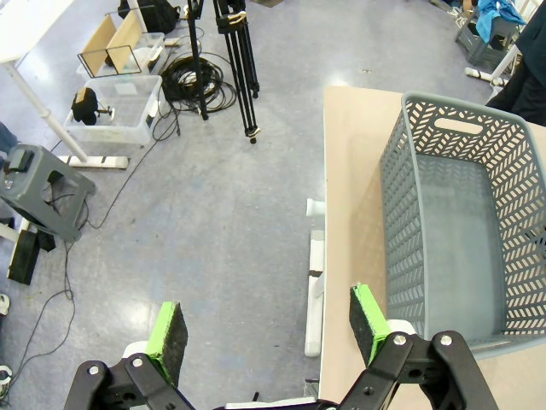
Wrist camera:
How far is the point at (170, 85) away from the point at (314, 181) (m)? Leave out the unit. 0.99
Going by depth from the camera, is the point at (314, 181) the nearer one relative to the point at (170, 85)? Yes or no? Yes
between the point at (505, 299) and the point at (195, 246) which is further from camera point at (195, 246)
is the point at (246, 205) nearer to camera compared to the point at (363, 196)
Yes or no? No
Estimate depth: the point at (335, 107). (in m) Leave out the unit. 0.48
